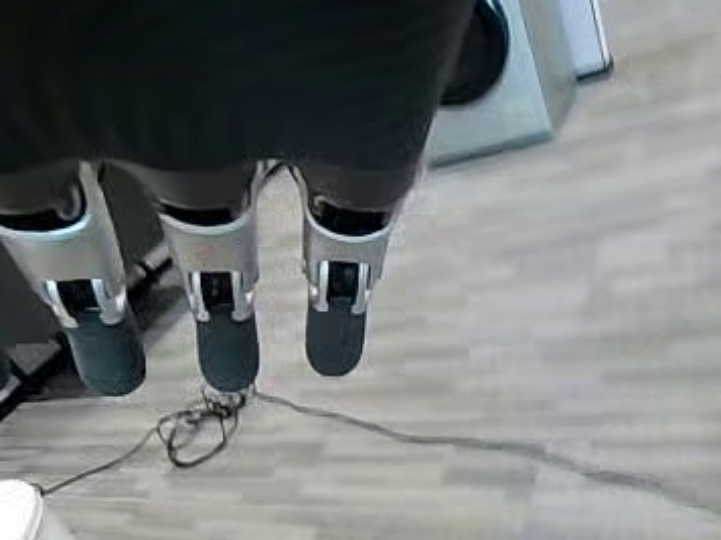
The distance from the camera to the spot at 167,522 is 106 cm.
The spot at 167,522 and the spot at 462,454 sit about 51 cm from each other.
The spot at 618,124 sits 169 cm from the camera.
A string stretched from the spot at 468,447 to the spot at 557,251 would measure 54 cm.
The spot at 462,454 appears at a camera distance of 108 cm.
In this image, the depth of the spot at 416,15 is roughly 6 cm.
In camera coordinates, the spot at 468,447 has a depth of 108 cm.
